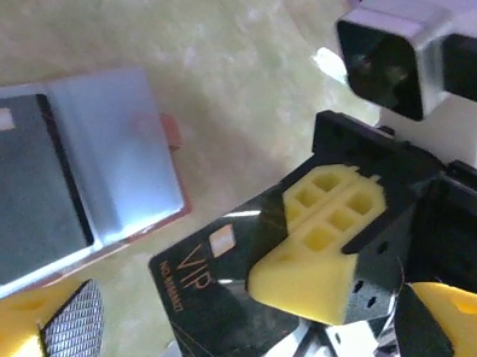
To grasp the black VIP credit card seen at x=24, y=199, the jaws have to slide left.
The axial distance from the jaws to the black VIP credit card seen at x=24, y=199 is 4.4in.
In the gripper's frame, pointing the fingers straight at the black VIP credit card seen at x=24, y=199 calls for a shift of 4.3in to the left and 2.8in down.
